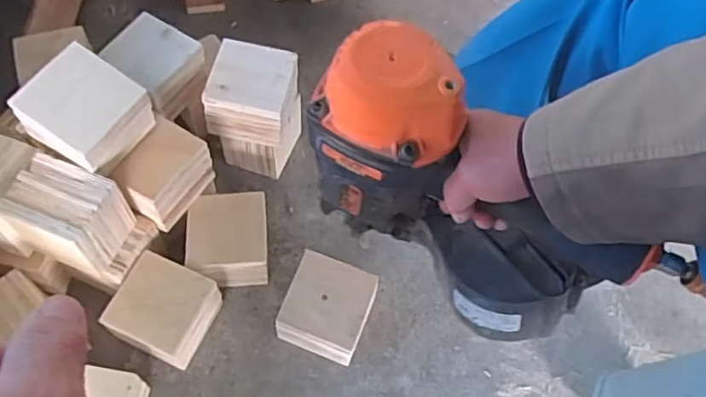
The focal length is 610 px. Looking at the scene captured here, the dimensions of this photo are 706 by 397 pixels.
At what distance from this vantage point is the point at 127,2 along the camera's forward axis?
0.963 meters

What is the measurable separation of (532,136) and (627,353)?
466 mm

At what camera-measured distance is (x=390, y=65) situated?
442 millimetres

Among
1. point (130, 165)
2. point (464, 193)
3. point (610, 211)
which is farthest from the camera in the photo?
point (130, 165)

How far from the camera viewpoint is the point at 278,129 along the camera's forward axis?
731mm

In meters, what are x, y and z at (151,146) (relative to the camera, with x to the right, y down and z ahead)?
(-0.225, -0.058, 0.680)

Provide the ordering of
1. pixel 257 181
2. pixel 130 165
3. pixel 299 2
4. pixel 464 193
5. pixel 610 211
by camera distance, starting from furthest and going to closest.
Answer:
pixel 299 2
pixel 257 181
pixel 130 165
pixel 464 193
pixel 610 211

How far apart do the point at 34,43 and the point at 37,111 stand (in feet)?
0.992

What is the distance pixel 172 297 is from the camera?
682mm

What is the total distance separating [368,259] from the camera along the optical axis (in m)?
0.811

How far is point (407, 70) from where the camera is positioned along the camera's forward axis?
17.46 inches

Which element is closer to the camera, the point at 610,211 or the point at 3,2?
the point at 610,211

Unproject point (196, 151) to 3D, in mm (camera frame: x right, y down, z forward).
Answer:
(-178, -54, 693)

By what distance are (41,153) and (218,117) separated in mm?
197

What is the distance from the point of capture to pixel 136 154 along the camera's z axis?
673 mm

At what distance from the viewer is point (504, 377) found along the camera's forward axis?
0.746 meters

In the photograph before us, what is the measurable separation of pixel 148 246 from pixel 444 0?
639mm

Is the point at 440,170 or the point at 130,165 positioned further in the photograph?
the point at 130,165

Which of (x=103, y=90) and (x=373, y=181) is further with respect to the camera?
(x=103, y=90)

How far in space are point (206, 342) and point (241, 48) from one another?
36.1 cm

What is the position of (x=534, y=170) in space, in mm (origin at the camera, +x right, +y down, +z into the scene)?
(129, -20, 436)

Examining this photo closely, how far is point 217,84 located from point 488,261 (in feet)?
1.212

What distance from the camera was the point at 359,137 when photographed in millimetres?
460
